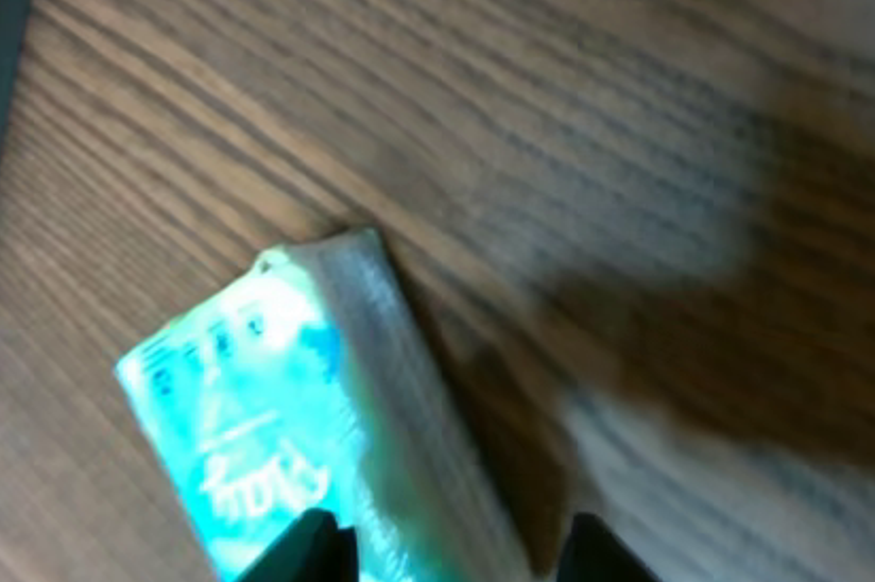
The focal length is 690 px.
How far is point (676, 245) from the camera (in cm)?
10.3
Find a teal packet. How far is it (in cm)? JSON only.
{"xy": [283, 385], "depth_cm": 10.7}
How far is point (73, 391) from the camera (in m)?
0.18
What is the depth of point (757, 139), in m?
0.10
